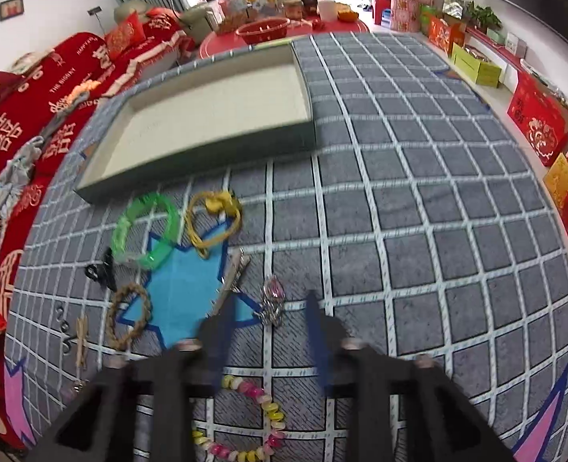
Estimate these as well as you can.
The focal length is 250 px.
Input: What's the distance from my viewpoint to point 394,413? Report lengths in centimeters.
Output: Approximately 10.6 cm.
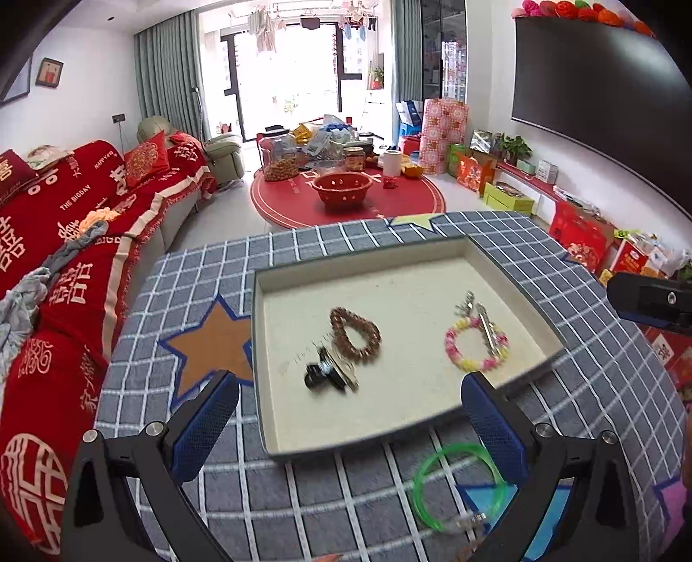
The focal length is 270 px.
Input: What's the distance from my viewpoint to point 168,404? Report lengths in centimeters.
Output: Approximately 20.4 cm.
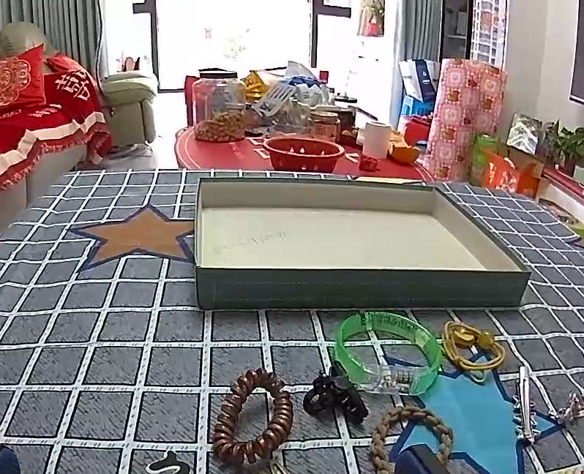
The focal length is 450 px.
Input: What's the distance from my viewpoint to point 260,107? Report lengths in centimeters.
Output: Approximately 148.4 cm.
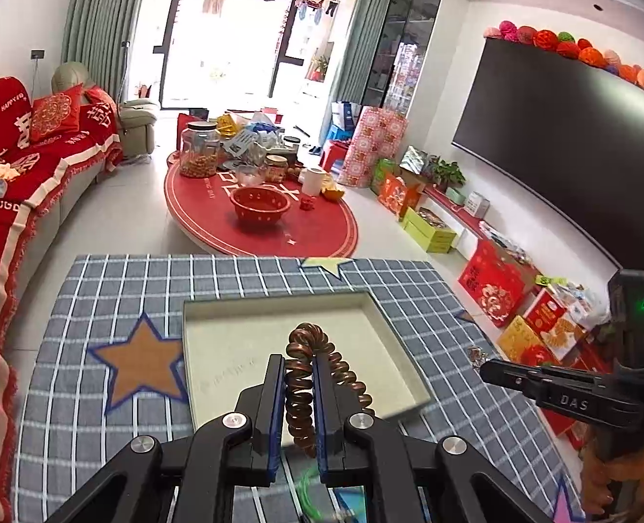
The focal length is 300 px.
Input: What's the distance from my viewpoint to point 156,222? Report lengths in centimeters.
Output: Approximately 148.8 cm.
